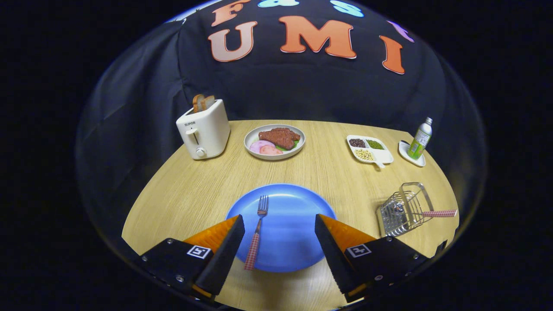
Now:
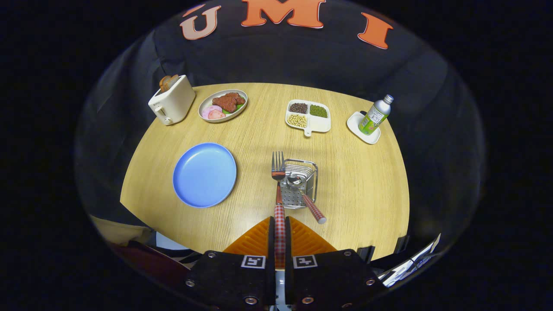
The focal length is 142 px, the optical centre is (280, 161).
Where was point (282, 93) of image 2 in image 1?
[331, 130]
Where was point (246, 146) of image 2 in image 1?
[325, 186]
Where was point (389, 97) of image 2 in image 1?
[429, 119]
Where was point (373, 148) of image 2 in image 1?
[424, 170]
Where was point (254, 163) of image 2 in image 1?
[342, 203]
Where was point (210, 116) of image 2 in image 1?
[263, 152]
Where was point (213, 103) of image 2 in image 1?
[260, 137]
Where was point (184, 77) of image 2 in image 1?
[220, 101]
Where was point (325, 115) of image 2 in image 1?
[381, 147]
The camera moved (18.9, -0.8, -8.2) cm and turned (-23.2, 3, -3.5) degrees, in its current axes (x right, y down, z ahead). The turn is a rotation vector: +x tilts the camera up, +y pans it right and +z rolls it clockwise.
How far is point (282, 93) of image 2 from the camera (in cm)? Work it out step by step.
In image 1: (331, 130)
Lens distortion: too large to triangulate
Depth by eye ≈ 54.0 cm
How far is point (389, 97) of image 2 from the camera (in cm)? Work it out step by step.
In image 1: (429, 119)
Lens distortion: too large to triangulate
Depth by eye ≈ 25.9 cm
